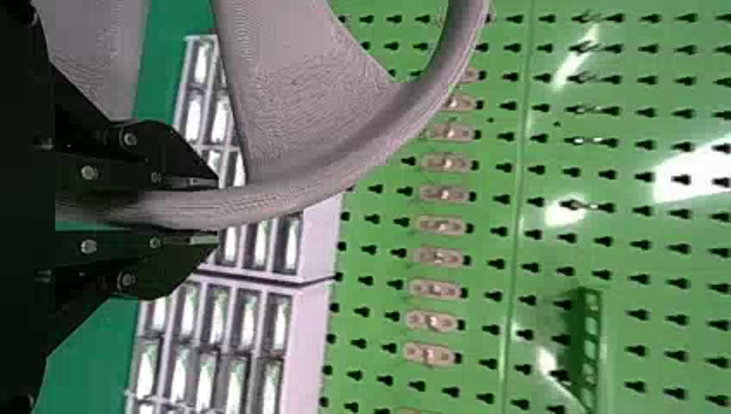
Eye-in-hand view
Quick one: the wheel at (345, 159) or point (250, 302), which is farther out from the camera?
It's point (250, 302).
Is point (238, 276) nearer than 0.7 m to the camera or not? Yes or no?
yes
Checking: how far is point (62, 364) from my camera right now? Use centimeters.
Estimated at 40.7 cm.
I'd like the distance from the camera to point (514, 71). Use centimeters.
Somewhere near 59.2 cm.
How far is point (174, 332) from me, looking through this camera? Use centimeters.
Roughly 47.7 cm.
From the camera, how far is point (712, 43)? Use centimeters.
I'd estimate 54.4 cm.
